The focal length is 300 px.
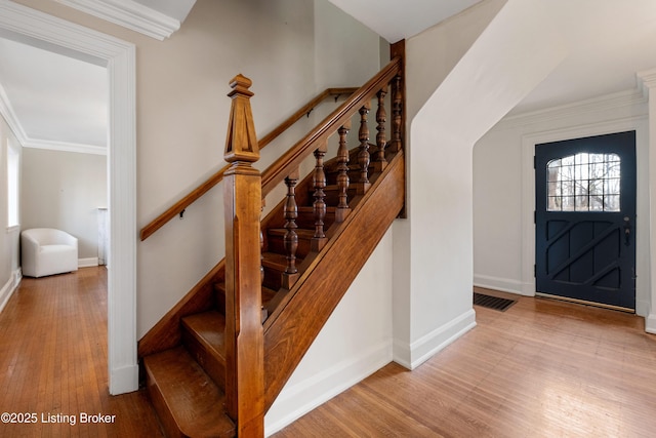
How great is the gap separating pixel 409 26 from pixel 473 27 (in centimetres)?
42

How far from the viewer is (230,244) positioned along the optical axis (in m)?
1.27

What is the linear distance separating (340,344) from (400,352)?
59 cm

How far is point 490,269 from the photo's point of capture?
13.8ft

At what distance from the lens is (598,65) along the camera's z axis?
8.72 ft

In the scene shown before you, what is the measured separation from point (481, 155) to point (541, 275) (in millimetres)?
1800

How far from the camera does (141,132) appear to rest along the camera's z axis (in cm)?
188

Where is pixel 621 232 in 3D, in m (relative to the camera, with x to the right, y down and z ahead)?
(3.28, 0.15, 3.29)

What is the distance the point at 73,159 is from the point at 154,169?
18.9 feet

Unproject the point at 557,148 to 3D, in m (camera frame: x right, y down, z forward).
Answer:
(2.86, -0.88, 3.68)

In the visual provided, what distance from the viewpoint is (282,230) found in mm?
2328

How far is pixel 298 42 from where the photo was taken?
276 cm

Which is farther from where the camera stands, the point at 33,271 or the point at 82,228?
the point at 82,228

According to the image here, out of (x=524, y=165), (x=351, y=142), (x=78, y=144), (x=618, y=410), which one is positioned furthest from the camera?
(x=78, y=144)

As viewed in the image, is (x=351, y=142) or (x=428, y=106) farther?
(x=351, y=142)

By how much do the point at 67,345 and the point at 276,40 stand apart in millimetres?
3107

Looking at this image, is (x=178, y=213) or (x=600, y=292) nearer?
(x=178, y=213)

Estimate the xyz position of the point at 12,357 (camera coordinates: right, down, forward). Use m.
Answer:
(-2.37, 1.04, 2.22)

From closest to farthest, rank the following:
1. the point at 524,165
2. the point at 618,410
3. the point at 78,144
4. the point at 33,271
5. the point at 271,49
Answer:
the point at 618,410 → the point at 271,49 → the point at 524,165 → the point at 33,271 → the point at 78,144

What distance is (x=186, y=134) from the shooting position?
2.06 metres

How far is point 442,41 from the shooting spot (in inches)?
77.3

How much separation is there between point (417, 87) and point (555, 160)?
2773 mm

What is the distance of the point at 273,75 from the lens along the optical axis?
2.56 m
